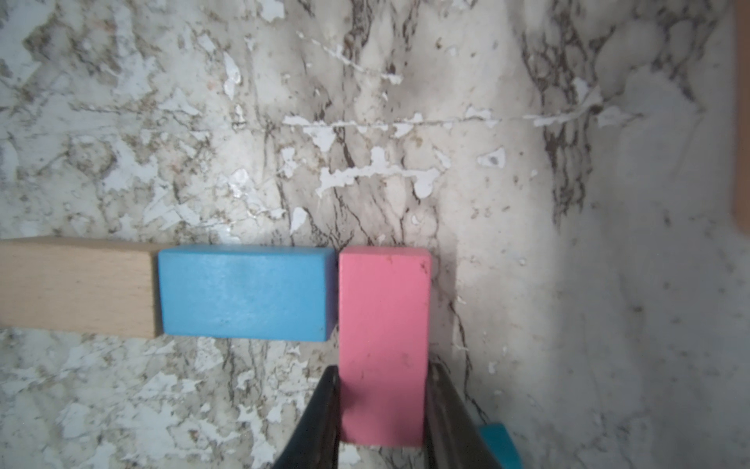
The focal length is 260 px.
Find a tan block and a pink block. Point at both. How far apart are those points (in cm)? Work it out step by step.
Tan block: at (82, 285), depth ≈ 9.0 cm
Pink block: at (384, 276), depth ≈ 8.1 cm
Gap in the image plane ≈ 10.3 cm
Depth gap = 9.0 - 8.1 = 0.9 cm
Distance = √(gap in the image plane² + depth gap²) = √(10.3² + 0.9²) = 10.3 cm
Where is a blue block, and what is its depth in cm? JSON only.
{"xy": [251, 292], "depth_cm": 8.7}
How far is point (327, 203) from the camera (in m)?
0.097
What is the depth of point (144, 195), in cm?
10.0
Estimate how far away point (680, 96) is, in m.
0.088
